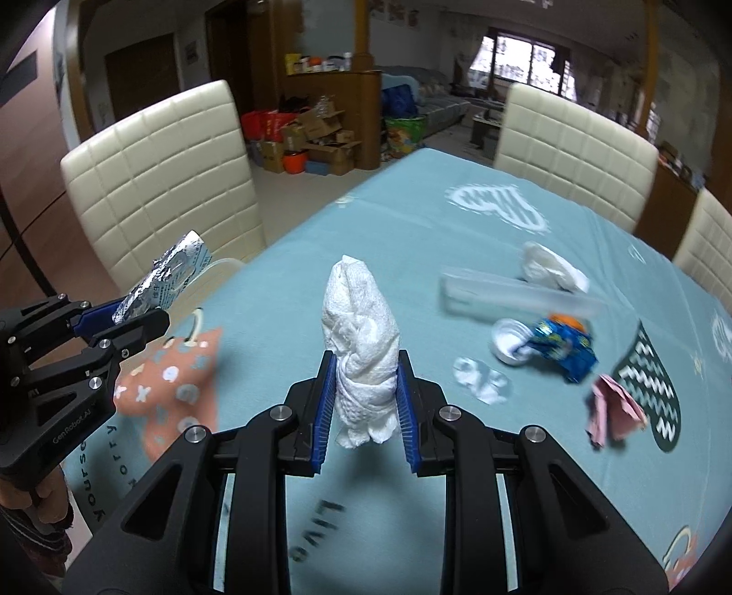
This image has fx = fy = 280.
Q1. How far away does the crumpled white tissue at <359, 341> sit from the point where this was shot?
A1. 0.104 meters

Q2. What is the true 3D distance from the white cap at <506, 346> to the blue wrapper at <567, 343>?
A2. 0.054 meters

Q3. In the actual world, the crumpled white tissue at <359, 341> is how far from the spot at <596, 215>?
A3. 0.557 meters

